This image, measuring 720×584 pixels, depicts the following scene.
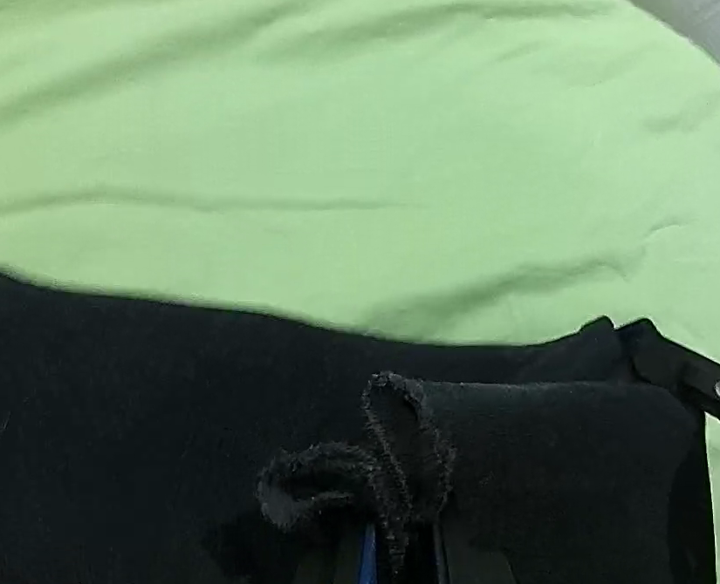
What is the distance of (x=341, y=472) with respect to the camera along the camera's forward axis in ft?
0.335

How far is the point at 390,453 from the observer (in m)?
0.103

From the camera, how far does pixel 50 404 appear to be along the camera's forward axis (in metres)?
0.147

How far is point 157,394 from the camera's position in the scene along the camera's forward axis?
0.516ft

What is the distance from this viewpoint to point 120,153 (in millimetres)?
204

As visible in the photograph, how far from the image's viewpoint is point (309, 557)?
0.294 ft

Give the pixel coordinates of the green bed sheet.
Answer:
(240, 116)

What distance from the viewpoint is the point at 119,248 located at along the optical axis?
187 millimetres

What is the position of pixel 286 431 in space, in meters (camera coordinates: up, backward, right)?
(-0.042, -0.161, -0.023)

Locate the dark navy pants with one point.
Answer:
(4, 447)

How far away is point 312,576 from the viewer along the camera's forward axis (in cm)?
8.4

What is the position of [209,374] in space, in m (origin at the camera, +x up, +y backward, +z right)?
(-0.025, -0.165, -0.048)

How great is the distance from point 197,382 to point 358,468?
8.0 cm
